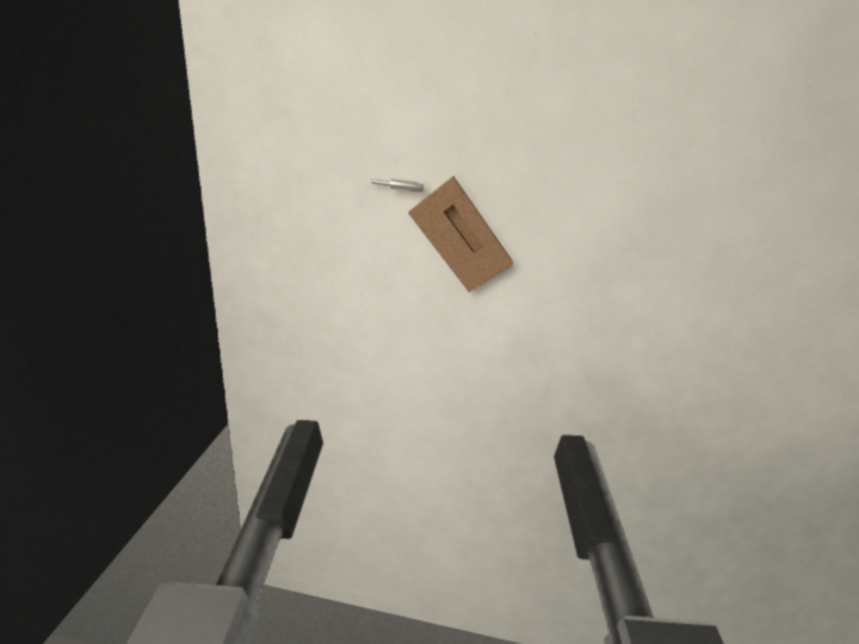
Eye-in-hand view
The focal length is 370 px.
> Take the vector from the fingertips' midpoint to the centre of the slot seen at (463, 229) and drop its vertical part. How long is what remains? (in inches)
0.9 inches
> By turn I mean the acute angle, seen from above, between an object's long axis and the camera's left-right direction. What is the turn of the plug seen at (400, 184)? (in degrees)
6 degrees
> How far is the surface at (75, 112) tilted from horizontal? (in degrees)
90 degrees
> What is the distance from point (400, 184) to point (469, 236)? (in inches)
3.1 inches
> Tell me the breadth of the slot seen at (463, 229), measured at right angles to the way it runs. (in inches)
0.4 inches
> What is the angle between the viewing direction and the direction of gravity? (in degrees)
29 degrees
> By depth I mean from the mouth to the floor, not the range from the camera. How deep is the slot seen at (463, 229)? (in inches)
0.4 inches
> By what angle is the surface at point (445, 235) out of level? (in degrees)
0 degrees
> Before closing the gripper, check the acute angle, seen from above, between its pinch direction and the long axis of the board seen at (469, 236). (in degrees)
51 degrees
